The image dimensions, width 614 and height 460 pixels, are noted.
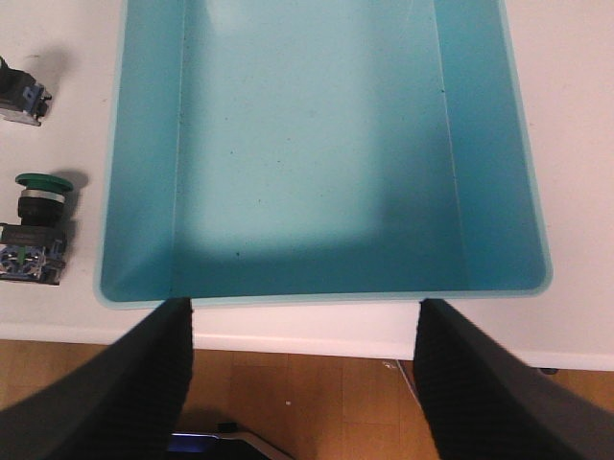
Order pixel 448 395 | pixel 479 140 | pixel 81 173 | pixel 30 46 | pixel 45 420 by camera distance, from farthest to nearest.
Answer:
1. pixel 30 46
2. pixel 81 173
3. pixel 479 140
4. pixel 448 395
5. pixel 45 420

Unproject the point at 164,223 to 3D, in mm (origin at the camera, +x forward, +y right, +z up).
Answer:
(337, -99, -3)

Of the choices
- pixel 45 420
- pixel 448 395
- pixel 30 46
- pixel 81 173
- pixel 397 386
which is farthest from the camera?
pixel 397 386

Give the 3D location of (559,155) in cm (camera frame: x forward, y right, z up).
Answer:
(37.2, 20.0, 4.9)

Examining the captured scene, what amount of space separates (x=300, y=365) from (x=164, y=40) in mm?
807

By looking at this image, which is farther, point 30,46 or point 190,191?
point 30,46

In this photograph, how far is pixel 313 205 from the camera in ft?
1.167

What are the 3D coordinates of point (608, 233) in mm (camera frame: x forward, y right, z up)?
(355, 227, -11)

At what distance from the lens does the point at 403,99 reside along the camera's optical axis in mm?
379

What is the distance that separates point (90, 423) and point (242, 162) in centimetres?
30.9

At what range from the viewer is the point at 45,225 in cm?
34.0

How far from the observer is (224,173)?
1.192 ft

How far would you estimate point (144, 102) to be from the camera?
12.34 inches

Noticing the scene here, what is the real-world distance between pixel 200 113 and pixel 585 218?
307 millimetres

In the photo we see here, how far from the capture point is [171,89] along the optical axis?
0.364 metres

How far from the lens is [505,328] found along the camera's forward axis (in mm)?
336

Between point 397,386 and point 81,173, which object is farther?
point 397,386

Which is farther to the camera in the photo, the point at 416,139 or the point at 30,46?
the point at 30,46

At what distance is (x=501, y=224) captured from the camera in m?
0.290

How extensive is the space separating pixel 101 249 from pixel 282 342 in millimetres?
143

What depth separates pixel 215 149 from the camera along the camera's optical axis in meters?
0.369

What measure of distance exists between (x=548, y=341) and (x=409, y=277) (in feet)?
0.345

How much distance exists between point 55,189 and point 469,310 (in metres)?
0.311
